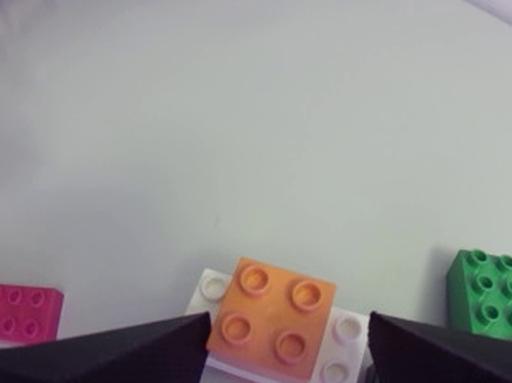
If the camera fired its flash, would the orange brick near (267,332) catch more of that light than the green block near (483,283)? Yes
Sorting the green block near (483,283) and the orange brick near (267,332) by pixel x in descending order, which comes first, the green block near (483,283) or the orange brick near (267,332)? The green block
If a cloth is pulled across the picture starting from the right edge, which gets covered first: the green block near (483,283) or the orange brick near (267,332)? The green block
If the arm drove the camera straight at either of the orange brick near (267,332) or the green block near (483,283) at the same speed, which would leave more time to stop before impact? The green block
